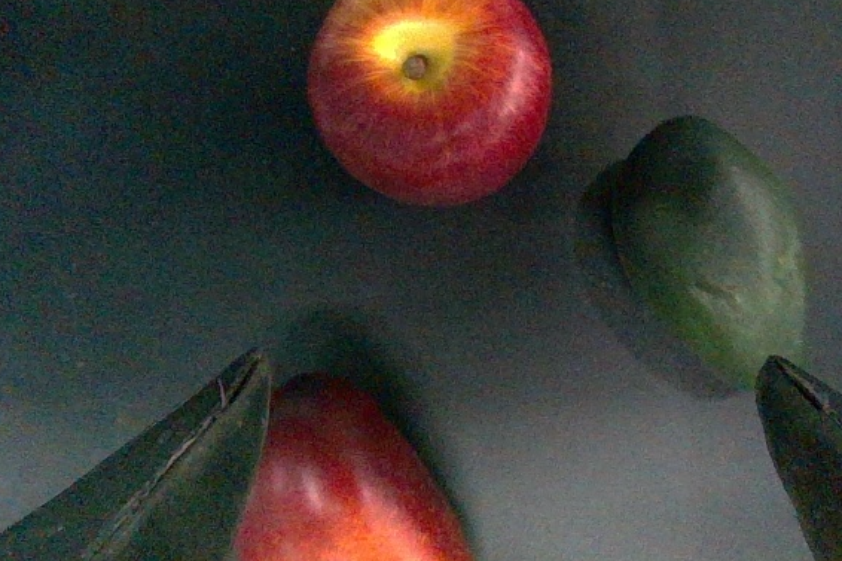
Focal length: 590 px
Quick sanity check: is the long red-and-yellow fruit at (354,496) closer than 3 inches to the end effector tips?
No
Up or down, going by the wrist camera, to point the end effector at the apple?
Up
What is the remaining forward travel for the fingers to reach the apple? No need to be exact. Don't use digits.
Four inches
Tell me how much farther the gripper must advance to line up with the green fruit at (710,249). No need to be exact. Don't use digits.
Three inches
